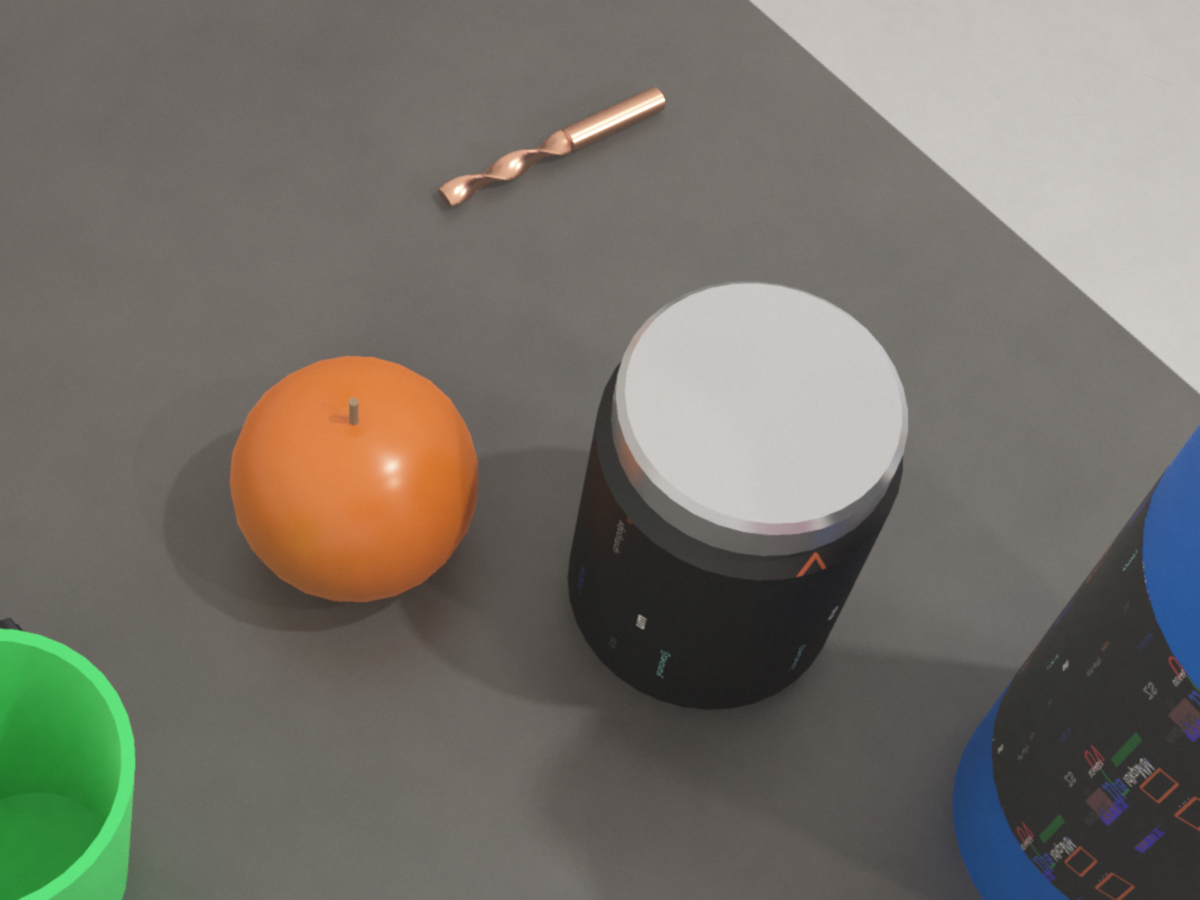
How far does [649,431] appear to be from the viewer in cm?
45.9

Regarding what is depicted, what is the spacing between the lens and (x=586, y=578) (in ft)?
1.707

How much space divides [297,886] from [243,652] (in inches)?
2.74

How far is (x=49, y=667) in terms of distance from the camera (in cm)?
45.4

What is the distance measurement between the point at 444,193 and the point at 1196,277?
0.963 metres

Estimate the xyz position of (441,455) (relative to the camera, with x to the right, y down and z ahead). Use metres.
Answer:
(-0.043, 0.001, 0.512)

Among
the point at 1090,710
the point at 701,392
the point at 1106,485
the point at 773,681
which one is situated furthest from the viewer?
the point at 1106,485

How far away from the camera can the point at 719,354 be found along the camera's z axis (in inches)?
18.56

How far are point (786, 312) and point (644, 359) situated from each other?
0.130ft

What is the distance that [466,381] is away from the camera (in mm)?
589

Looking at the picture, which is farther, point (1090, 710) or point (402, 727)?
point (402, 727)

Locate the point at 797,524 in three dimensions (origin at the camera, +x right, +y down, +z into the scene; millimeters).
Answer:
(47, 18, 450)

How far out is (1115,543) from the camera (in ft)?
1.419

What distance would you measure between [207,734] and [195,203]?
7.13 inches

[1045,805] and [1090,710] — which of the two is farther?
[1045,805]

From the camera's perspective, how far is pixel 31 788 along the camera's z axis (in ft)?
1.660

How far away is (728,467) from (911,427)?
0.157 meters

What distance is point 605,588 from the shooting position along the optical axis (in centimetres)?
50.8

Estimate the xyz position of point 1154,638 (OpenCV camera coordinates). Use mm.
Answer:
(116, 39, 398)

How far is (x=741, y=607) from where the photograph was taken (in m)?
0.478

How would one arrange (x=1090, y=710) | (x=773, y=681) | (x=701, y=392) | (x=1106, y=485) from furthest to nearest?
(x=1106, y=485)
(x=773, y=681)
(x=701, y=392)
(x=1090, y=710)

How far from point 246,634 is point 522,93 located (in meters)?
0.217
